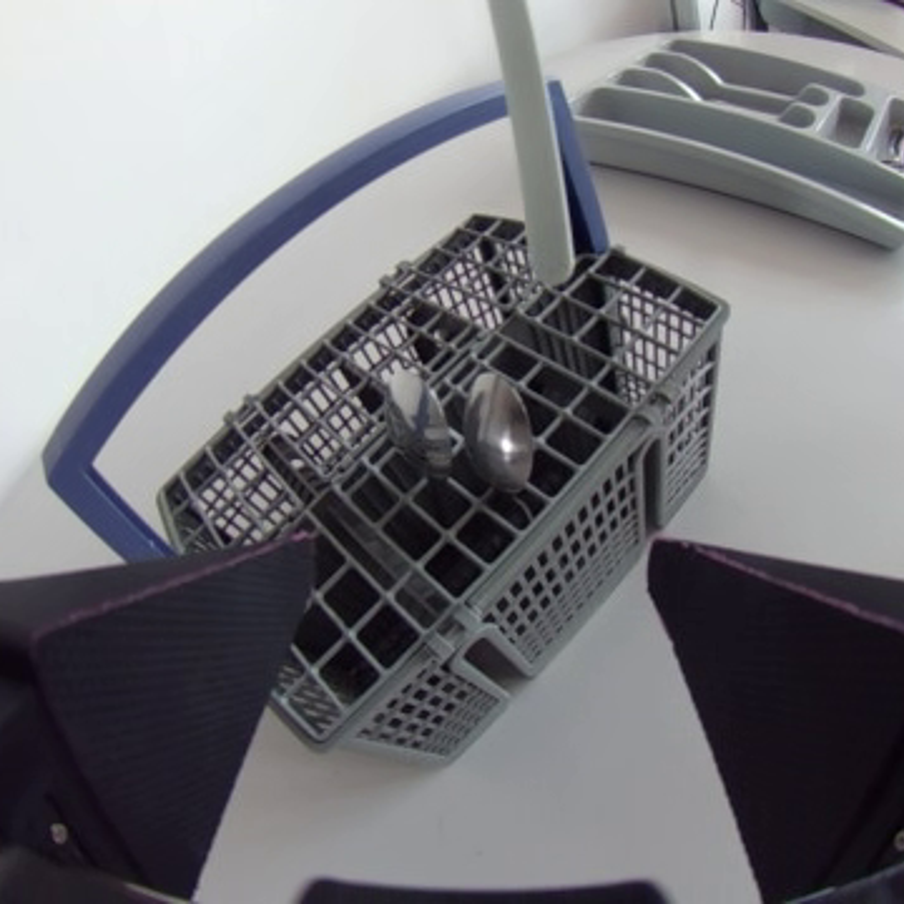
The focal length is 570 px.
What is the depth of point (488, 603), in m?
0.176
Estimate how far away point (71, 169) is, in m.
0.434
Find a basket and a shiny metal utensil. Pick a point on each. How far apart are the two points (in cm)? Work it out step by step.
Basket: at (440, 636), depth ~ 17.3 cm
Shiny metal utensil: at (413, 413), depth ~ 18.6 cm
Offset across the image ~ 7.2 cm
Depth offset = 18.6 - 17.3 = 1.3 cm
Total distance = sqrt(offset across the image**2 + depth offset**2) = sqrt(7.2**2 + 1.3**2) = 7.3 cm
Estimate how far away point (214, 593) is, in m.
0.068
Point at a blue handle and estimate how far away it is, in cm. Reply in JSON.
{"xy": [267, 227], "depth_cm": 14.3}
